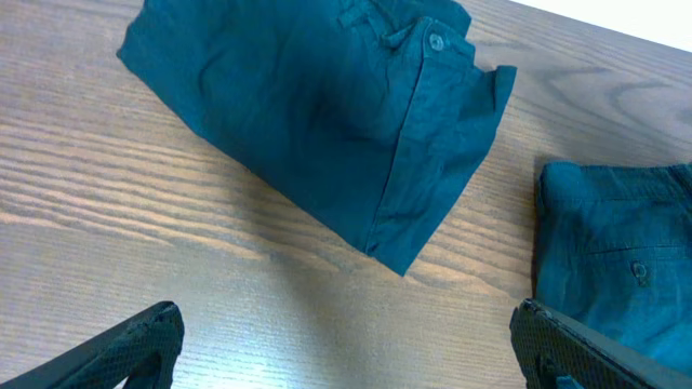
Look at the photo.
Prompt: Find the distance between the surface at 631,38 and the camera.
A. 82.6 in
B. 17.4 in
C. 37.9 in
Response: B. 17.4 in

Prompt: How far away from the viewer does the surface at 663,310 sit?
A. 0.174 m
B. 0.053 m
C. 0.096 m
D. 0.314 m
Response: D. 0.314 m

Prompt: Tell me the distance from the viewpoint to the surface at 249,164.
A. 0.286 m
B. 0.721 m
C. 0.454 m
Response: A. 0.286 m

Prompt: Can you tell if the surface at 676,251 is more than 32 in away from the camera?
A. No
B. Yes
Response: A. No

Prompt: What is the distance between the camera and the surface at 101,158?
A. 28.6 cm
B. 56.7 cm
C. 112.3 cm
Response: A. 28.6 cm

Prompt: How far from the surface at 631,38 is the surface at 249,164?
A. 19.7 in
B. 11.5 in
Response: A. 19.7 in

